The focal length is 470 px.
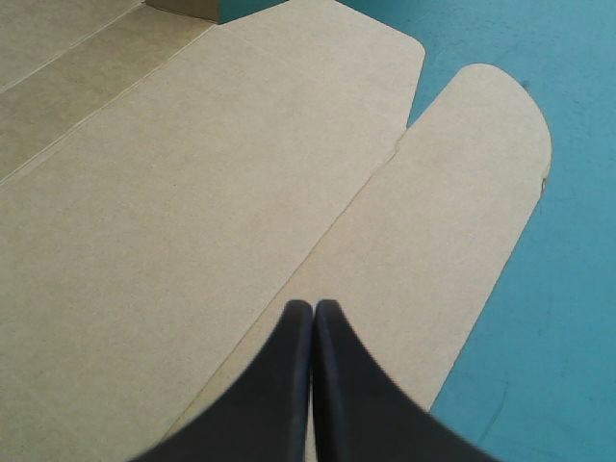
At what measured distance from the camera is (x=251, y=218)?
0.298m

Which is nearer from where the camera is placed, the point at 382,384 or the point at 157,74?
the point at 382,384

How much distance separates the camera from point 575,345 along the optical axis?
257mm

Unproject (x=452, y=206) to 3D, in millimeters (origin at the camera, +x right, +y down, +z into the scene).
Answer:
(94, -1, 308)

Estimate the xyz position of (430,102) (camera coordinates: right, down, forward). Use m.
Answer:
(0.095, -0.082, 0.366)

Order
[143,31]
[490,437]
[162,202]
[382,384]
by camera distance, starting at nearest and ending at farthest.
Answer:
[382,384] < [490,437] < [162,202] < [143,31]

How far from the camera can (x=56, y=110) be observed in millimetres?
348

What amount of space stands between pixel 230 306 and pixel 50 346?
0.094m

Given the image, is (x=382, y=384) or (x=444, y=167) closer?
(x=382, y=384)

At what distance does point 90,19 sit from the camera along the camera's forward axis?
409mm

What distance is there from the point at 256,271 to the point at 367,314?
0.068 metres

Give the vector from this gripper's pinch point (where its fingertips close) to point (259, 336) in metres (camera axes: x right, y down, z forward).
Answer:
(-0.027, 0.037, 0.135)

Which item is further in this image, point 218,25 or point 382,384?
point 218,25

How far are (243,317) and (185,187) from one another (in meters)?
0.098

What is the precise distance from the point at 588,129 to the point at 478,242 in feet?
0.451

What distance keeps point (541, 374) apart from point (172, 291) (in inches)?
7.99

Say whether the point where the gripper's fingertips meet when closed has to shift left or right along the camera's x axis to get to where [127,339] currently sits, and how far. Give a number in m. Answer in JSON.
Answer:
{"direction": "left", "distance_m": 0.097}

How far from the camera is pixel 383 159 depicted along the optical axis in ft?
1.079

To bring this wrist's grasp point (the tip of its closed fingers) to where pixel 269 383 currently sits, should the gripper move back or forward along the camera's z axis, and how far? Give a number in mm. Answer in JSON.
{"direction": "back", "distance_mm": 42}

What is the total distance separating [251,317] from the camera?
0.867 feet

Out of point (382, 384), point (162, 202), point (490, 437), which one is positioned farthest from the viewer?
point (162, 202)

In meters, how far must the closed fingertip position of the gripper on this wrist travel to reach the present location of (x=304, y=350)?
0.030

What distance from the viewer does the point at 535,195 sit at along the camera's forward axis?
313 millimetres

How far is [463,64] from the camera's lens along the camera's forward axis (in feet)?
1.280

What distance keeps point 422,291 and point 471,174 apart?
97 millimetres

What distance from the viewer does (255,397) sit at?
76 millimetres

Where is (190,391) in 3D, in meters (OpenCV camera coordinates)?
(-0.059, 0.092, 0.241)
